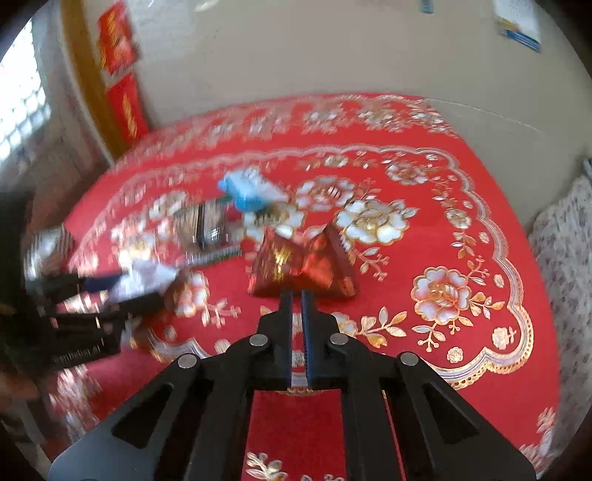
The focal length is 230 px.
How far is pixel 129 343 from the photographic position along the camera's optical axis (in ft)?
0.481

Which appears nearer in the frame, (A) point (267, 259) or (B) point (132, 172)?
(A) point (267, 259)

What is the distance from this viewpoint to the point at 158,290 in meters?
0.161

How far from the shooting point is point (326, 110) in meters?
0.394

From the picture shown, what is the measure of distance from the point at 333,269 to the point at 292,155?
7.86 inches

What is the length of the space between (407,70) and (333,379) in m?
0.617

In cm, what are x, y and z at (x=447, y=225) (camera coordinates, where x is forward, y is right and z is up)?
(17.0, 13.8, 1.4)

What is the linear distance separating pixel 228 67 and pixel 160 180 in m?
0.388

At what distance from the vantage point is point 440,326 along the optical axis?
0.395 feet

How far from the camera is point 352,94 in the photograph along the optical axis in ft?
1.481

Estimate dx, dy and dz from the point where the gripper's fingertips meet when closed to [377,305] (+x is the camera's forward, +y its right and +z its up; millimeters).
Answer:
(13, 56, -6)

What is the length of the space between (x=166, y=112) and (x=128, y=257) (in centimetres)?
60.0

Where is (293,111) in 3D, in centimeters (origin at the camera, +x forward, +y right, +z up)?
(41.5, 0.1, 26.9)

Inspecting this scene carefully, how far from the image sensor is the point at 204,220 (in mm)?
192

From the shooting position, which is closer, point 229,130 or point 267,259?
point 267,259

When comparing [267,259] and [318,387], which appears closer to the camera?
[318,387]

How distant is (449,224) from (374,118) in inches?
10.16

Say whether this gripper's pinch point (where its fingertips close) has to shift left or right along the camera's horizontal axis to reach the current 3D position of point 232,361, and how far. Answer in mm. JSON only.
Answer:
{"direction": "left", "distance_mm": 21}

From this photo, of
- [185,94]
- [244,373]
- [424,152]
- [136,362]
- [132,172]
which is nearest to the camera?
[244,373]

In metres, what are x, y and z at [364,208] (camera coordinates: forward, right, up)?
(0.202, 0.065, 0.031)

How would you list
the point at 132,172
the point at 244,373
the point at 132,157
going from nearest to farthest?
the point at 244,373 < the point at 132,172 < the point at 132,157

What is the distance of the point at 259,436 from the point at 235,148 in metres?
0.361

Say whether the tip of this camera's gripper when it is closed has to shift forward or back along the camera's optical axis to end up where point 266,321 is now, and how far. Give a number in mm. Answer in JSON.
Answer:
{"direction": "back", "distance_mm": 37}

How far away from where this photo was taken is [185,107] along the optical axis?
0.555m

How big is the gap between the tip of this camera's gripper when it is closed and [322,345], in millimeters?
52

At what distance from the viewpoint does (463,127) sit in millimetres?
426

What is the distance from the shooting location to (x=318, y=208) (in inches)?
8.34
